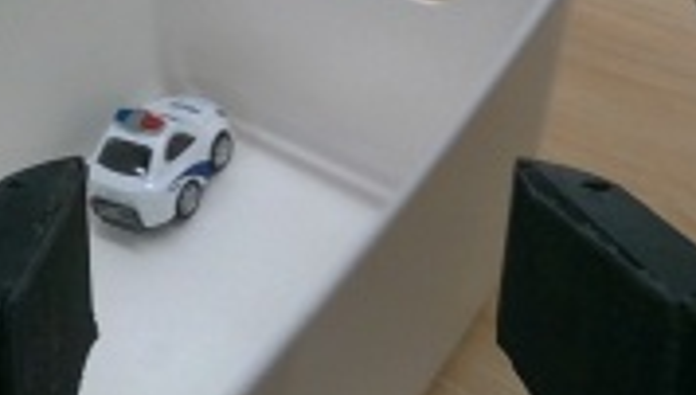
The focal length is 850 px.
**So how much further back is the point at [580, 80] than the point at [463, 158], then (meters)? No need to be exact. Leave out the unit.**
0.19

**What's the depth of the point at [209, 68] in this frame (meters)? No need to be exact. Leave out the unit.**
0.35

**How far does the camera sit from the point at [154, 127] (meters)? No need to be exact. Leave out the unit.**
0.31

**Straight-line distance, the point at [463, 158] to the point at [209, 68] (meters)? No need to be exact. Leave out the unit.**
0.19

